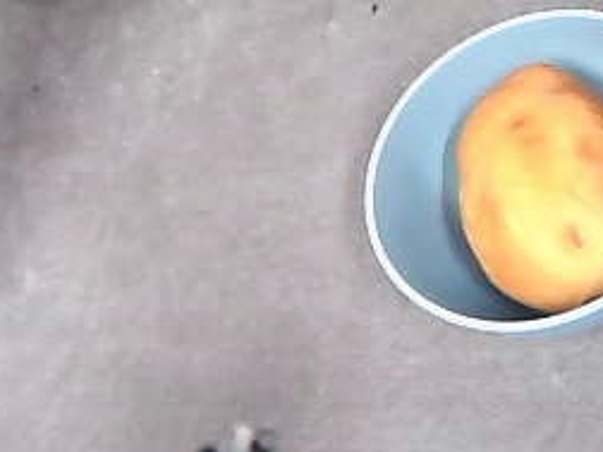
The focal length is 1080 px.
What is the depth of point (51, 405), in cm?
52.9
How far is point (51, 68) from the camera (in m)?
0.62
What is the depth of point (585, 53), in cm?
39.3
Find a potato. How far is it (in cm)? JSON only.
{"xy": [549, 178], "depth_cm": 36.1}
